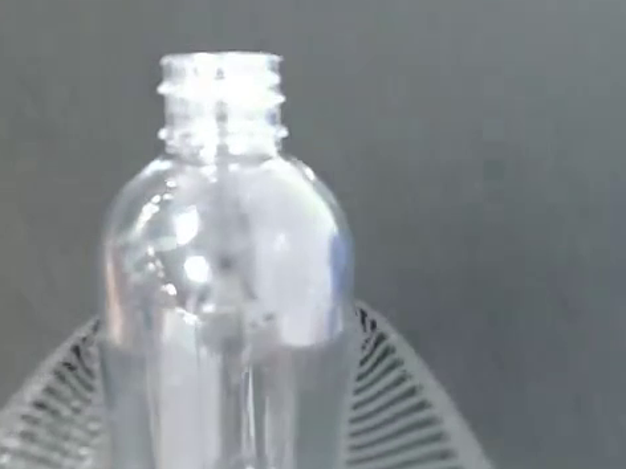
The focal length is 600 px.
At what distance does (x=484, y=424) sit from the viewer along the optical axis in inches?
9.18

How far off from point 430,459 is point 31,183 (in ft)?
0.66

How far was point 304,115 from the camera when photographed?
27.0cm

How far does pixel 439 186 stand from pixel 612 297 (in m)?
0.09

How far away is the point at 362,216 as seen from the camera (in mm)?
256

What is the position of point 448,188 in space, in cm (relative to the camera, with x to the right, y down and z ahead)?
(5.9, -2.0, 27.0)

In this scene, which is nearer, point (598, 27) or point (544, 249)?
point (544, 249)

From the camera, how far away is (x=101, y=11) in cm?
27.0

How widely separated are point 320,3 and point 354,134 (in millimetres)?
73

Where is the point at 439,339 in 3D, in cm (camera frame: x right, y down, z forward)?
(5.0, 4.2, 24.2)

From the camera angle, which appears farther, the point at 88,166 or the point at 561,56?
the point at 561,56

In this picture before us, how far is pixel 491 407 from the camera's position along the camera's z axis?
236 mm

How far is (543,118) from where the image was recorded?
0.961 ft

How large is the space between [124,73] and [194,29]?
0.04 metres

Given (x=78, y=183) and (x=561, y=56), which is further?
(x=561, y=56)

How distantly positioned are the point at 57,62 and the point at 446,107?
17.6cm

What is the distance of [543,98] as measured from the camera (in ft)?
0.98

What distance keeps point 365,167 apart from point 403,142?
2.3 cm

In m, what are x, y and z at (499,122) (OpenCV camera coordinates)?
(0.086, -0.052, 0.288)

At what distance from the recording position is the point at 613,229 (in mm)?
276

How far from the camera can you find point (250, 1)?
28.7 cm
